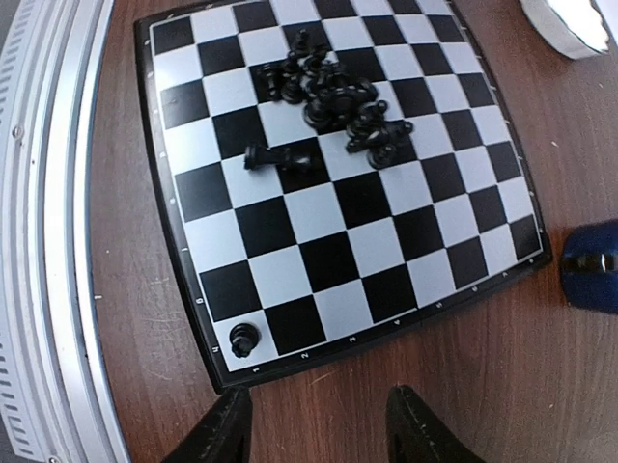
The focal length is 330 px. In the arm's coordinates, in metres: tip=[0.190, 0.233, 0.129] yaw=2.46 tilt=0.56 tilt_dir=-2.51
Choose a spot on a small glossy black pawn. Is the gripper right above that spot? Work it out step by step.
Small glossy black pawn: at (243, 335)
Spot straight below the gripper: (292, 339)
Offset right in the image ≈ -0.029 m
Offset up in the image ≈ 0.005 m
Image right, in the arm's axes = (cos(yaw), sin(yaw)) = (cos(2.46), sin(2.46)) = (-0.777, 0.630)
Image up, in the arm's axes = (-sin(yaw), cos(yaw)) = (-0.630, -0.777)
Move = offset right × image right + offset up × image up = -0.029 × (-0.777, 0.630) + 0.005 × (-0.630, -0.777) = (0.019, -0.022) m
New position = tip + move = (0.190, 0.233) + (0.019, -0.022) = (0.209, 0.211) m
Length of the move = √(0.019² + (-0.022)²) = 0.029 m
Lined up (within 0.02 m)? 0.029 ≥ 0.02, so no
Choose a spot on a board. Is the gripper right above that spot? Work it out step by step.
Board: at (335, 258)
Spot straight below the gripper: (292, 339)
Offset right in the image ≈ 0.028 m
Offset up in the image ≈ 0.050 m
Image right, in the arm's axes = (cos(yaw), sin(yaw)) = (cos(2.46), sin(2.46)) = (-0.777, 0.630)
Image up, in the arm's axes = (-sin(yaw), cos(yaw)) = (-0.630, -0.777)
Move = offset right × image right + offset up × image up = 0.028 × (-0.777, 0.630) + 0.050 × (-0.630, -0.777) = (-0.053, -0.021) m
New position = tip + move = (0.190, 0.233) + (-0.053, -0.021) = (0.137, 0.212) m
Length of the move = √((-0.053)² + (-0.021)²) = 0.057 m
Lined up (within 0.02 m)? 0.057 ≥ 0.02, so no
